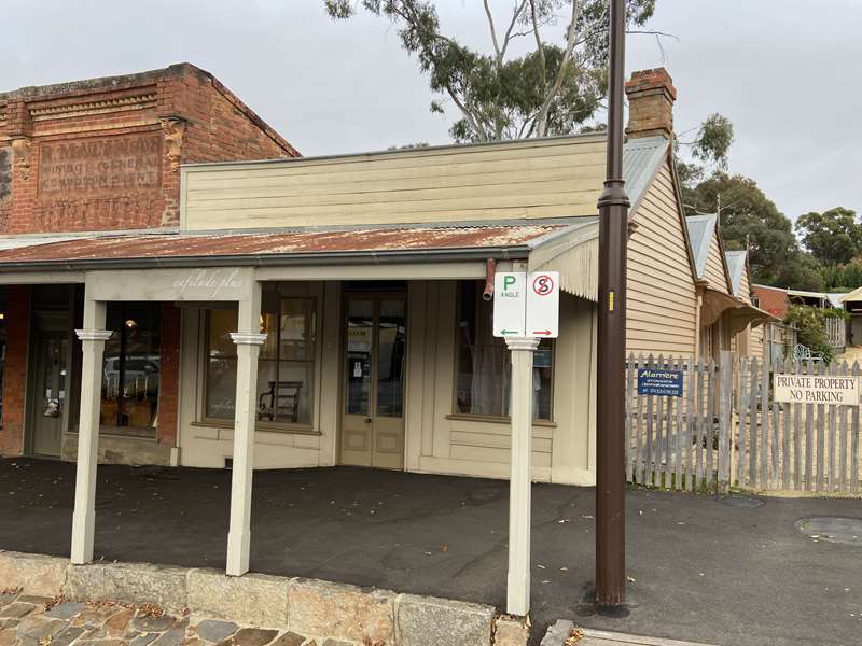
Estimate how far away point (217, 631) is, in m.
4.857
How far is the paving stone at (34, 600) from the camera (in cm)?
548.8
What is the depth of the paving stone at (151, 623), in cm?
504.7
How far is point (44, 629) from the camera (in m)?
5.109
